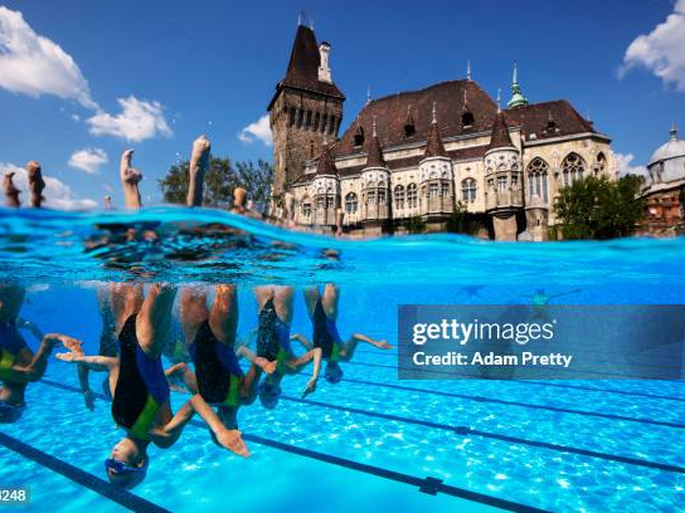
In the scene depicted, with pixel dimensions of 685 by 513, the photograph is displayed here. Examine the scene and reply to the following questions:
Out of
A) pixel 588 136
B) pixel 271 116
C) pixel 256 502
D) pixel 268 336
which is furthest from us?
pixel 271 116

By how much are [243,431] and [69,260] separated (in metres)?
6.49

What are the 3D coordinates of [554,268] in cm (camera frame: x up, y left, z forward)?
(-42, -757, 1367)

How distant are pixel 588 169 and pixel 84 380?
39.4 m

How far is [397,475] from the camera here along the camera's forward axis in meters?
7.21

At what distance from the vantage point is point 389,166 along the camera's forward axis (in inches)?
1580

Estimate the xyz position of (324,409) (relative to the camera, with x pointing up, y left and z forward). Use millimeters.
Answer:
(-4561, 560, 11137)

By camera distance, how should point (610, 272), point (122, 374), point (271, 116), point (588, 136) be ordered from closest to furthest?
1. point (122, 374)
2. point (610, 272)
3. point (588, 136)
4. point (271, 116)

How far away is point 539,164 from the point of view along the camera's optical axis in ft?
118

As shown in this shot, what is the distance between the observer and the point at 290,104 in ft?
156

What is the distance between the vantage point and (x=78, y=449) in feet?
27.8

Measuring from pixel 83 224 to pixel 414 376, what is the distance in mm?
12725

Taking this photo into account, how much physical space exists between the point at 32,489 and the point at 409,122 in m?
42.7

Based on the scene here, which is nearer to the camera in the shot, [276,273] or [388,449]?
[388,449]

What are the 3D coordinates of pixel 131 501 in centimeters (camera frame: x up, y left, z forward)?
(-433, 373, 646)

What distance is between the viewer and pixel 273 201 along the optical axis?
4629cm

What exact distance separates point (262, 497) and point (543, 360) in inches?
639

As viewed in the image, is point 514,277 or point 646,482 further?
point 514,277

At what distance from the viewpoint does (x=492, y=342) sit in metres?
14.7

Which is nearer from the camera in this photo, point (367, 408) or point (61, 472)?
point (61, 472)

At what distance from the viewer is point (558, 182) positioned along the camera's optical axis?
35159 millimetres

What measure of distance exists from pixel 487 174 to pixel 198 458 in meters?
34.5

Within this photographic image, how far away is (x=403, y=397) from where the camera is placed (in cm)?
1219
